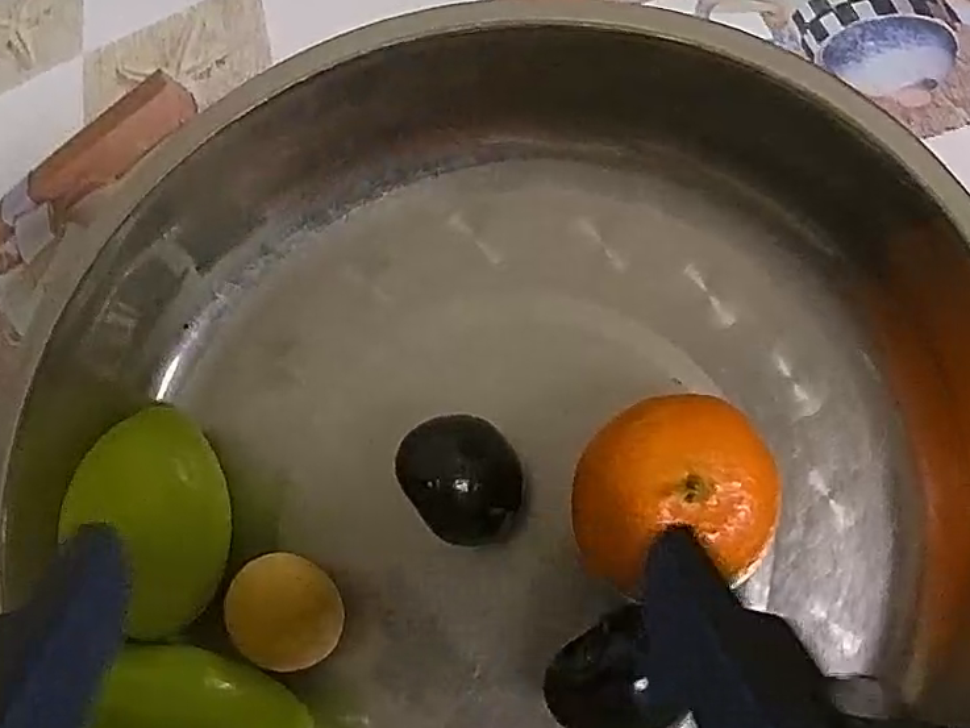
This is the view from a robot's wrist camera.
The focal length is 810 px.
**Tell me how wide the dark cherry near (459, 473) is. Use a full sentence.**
The breadth of the dark cherry near (459, 473) is about 2.3 centimetres.

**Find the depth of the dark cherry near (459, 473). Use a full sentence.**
Looking through the camera, the dark cherry near (459, 473) is about 15.4 centimetres away.

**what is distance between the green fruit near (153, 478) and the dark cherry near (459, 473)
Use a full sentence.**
The direct distance between the green fruit near (153, 478) and the dark cherry near (459, 473) works out to 6.5 centimetres.

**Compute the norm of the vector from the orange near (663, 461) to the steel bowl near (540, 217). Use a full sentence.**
Taking depth into account, the orange near (663, 461) and the steel bowl near (540, 217) are 7.5 centimetres apart.

